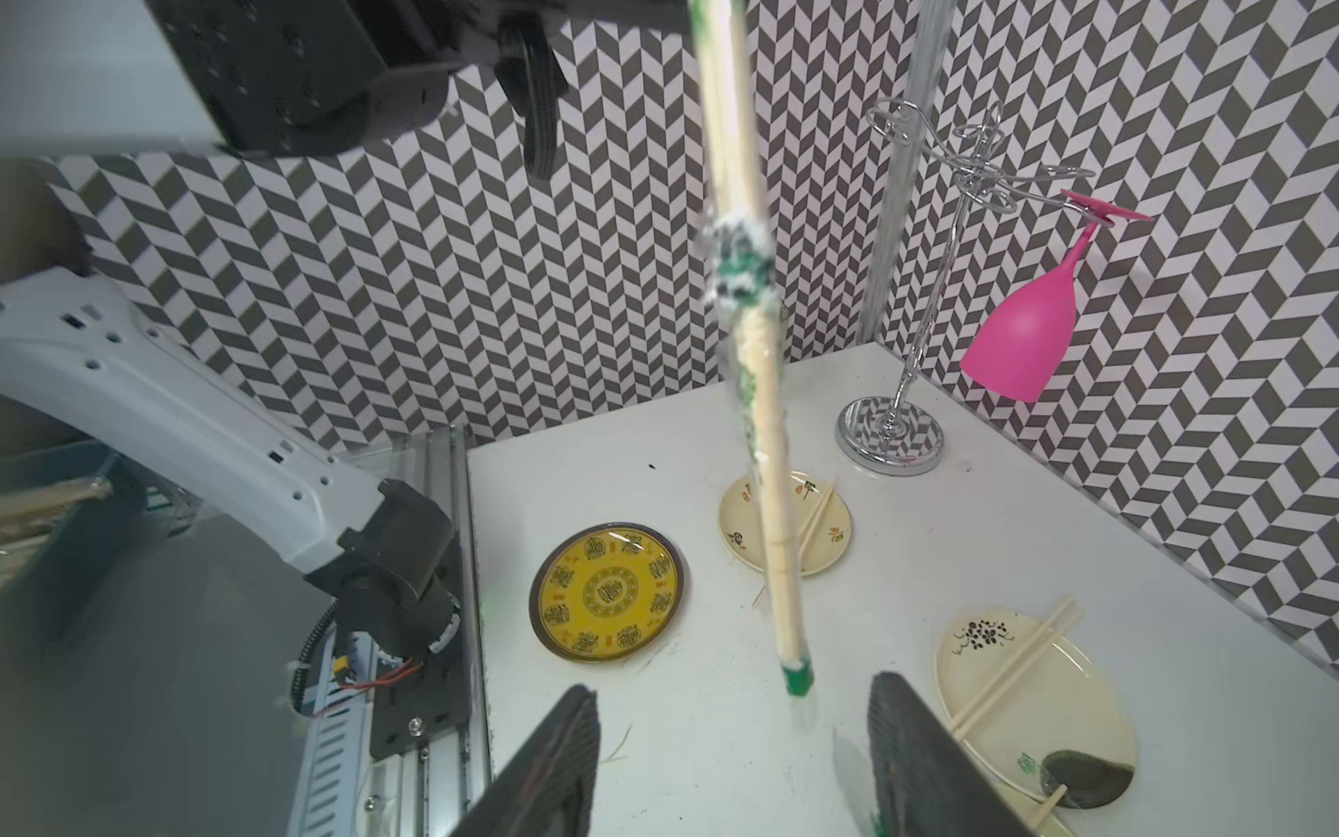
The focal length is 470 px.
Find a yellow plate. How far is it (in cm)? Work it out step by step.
Position in the image: (606, 590)
Edge pixels: (532, 629), (681, 555)
Size in pixels = sqrt((681 - 532)^2 + (629 - 555)^2) = 166 px
Actual size ≈ 16.4 cm
Depth = focal length * actual size / size in pixels = 470 * 16.4 / 166 = 46.4 cm
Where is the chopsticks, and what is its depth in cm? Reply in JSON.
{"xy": [816, 519], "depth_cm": 55.6}
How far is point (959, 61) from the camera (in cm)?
61.9
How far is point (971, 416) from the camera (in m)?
0.737
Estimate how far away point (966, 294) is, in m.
0.696
